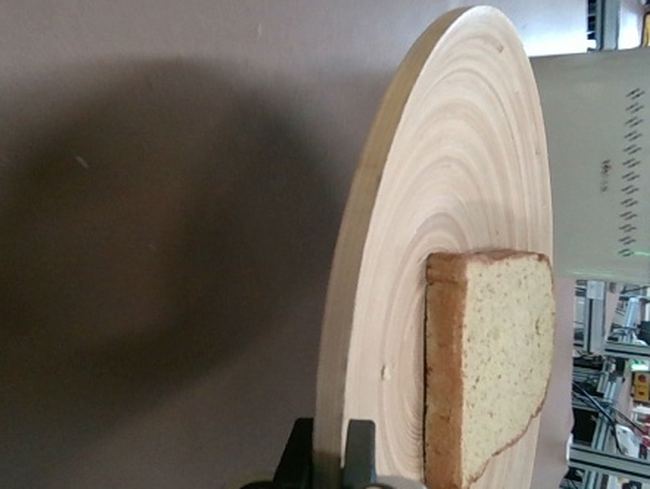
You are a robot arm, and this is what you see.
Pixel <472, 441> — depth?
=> 25.6 cm, roughly.
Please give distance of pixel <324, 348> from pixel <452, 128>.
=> 13.5 cm
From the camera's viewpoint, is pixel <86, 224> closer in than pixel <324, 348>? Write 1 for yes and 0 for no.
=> 0
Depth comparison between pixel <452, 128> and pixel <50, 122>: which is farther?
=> It would be pixel <452, 128>.
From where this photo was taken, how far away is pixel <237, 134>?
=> Its depth is about 26.2 cm.
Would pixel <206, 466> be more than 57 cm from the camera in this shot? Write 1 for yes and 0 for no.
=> 0
